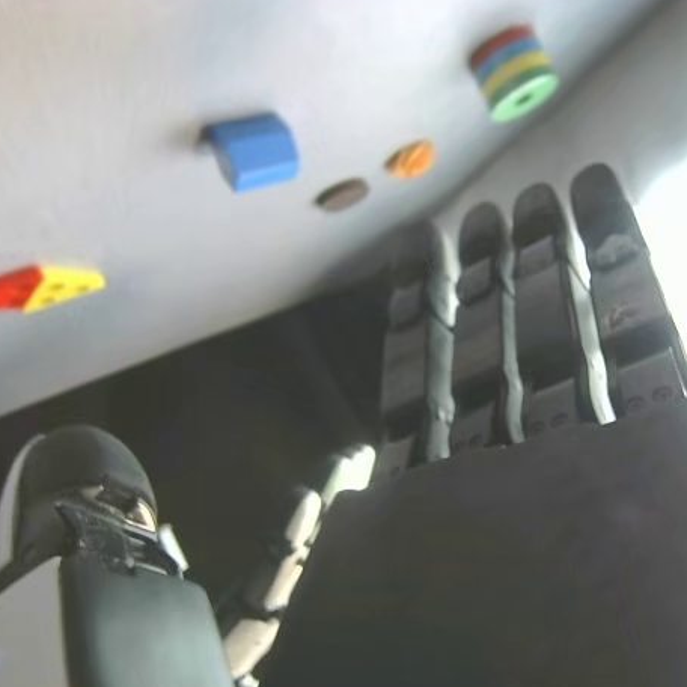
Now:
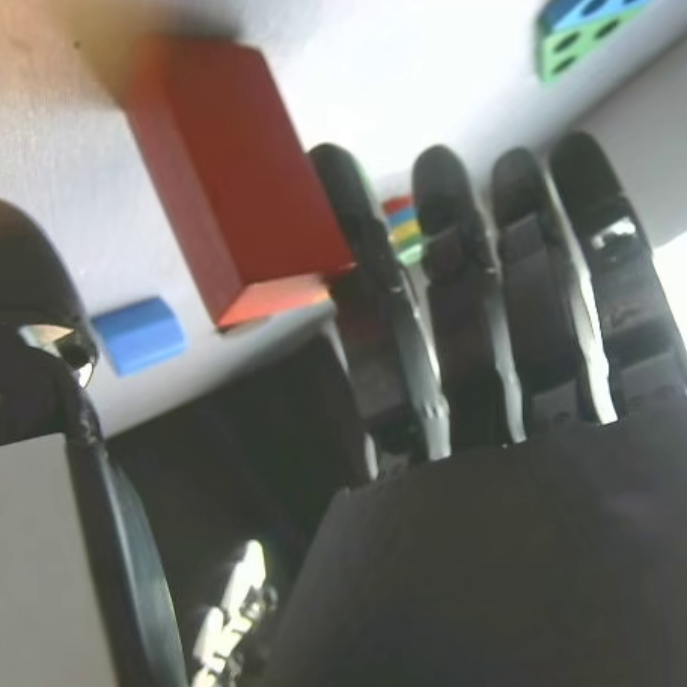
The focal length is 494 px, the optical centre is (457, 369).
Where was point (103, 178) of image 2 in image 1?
out of view
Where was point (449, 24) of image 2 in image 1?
out of view
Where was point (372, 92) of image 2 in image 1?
out of view
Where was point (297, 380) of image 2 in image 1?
[377, 304]
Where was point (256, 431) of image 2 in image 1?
[338, 350]
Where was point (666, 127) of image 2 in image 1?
out of view
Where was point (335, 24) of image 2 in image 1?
out of view
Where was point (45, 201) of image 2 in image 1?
out of view
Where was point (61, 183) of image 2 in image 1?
out of view
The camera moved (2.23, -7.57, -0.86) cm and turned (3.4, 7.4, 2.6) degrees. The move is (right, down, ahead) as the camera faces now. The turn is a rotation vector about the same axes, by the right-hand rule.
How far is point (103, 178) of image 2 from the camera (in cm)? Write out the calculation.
Match in image 1: out of view, so can't triangulate
Depth ≈ 14.1 cm
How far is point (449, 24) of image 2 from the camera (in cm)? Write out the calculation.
Match in image 1: out of view, so can't triangulate
Depth ≈ 15.9 cm
